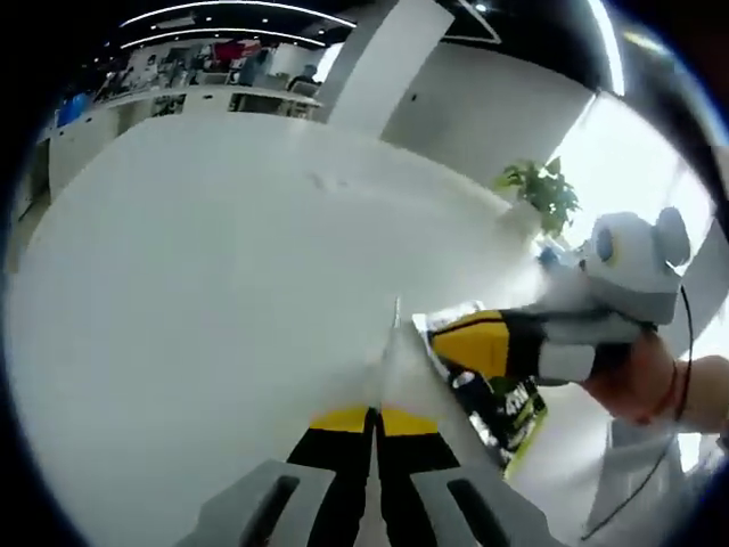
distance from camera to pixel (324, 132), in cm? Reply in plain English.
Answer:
Looking through the camera, pixel (324, 132) is about 56.6 centimetres away.
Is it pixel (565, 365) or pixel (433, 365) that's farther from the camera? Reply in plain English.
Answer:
Of pixel (565, 365) and pixel (433, 365), the camera is farther from pixel (433, 365).
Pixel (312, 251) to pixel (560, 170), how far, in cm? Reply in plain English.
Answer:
The distance separating pixel (312, 251) and pixel (560, 170) is roughly 107.1 centimetres.
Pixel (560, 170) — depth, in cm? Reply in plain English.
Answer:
Pixel (560, 170) has a depth from the camera of 67.8 centimetres.
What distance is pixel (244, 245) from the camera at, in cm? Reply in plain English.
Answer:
The distance from the camera to pixel (244, 245) is 17.1 centimetres.
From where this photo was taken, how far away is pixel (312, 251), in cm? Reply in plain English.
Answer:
Pixel (312, 251) sits 20.1 centimetres from the camera.
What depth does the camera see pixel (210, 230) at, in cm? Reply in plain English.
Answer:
In this image, the depth of pixel (210, 230) is roughly 16.4 centimetres.
